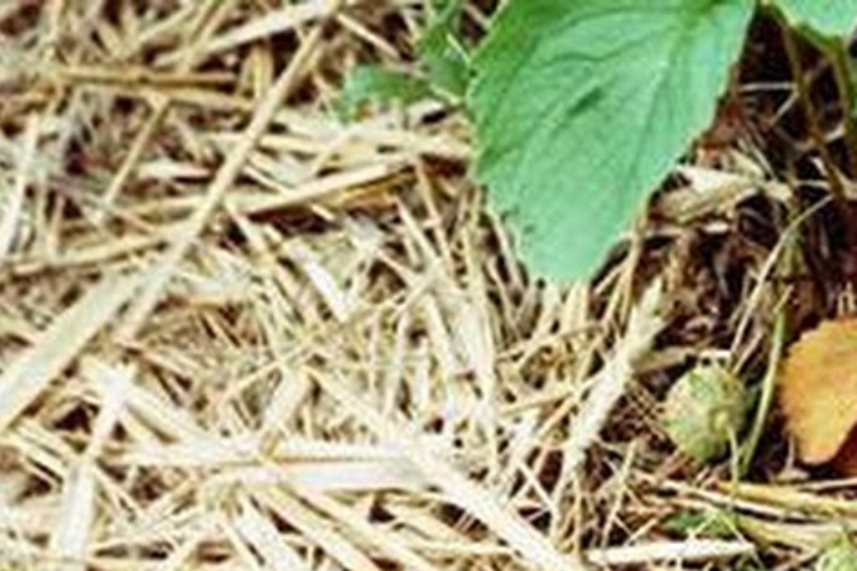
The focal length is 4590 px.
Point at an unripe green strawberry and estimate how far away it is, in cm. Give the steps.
Location: (705, 412)
Edge pixels: (694, 459), (716, 363)
Size in the image = √((716 − 694)² + (459 − 363)²) = 98 px
Actual size ≈ 2.1 cm
Depth = focal length × actual size / size in the image = 4590 × 2.1 / 98 = 98.4 cm
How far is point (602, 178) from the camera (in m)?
0.901
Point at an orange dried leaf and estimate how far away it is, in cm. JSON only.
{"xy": [836, 381], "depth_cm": 97.7}
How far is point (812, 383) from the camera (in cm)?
97.9
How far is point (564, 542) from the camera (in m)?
0.983
